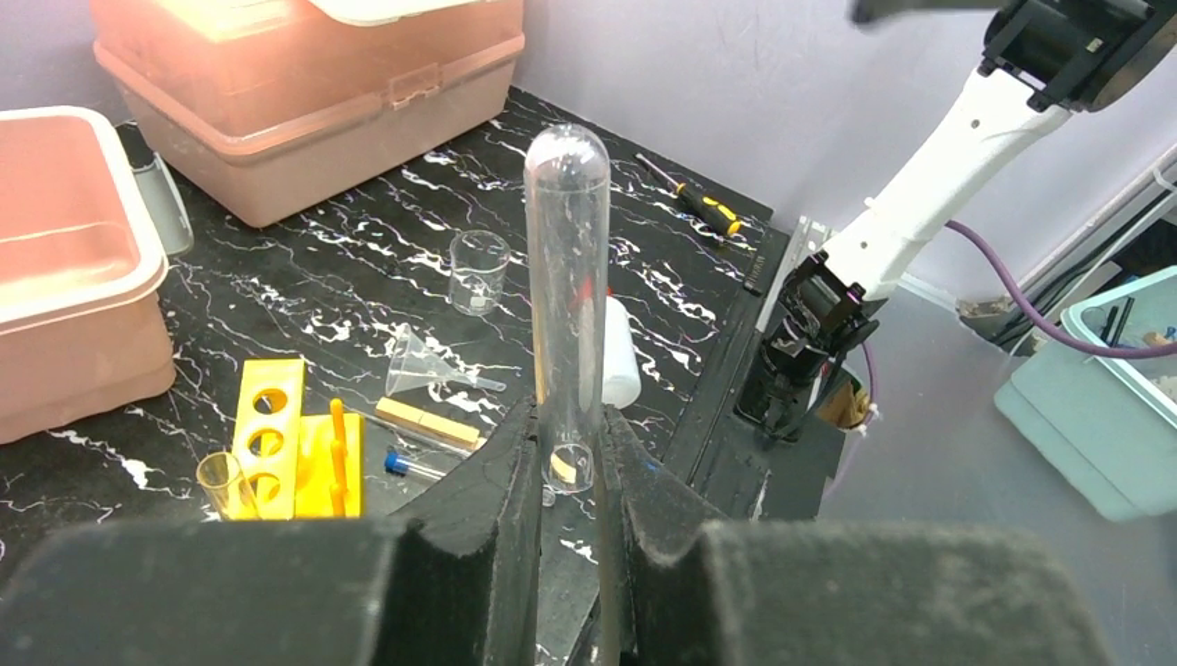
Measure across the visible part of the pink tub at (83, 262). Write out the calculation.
Real size ≈ 23.5 cm
Edges: (87, 110), (87, 415)
Apparent size = 415 - 110 = 305 px
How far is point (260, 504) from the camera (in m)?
0.36
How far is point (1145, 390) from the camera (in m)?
0.56
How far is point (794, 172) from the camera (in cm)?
82.6
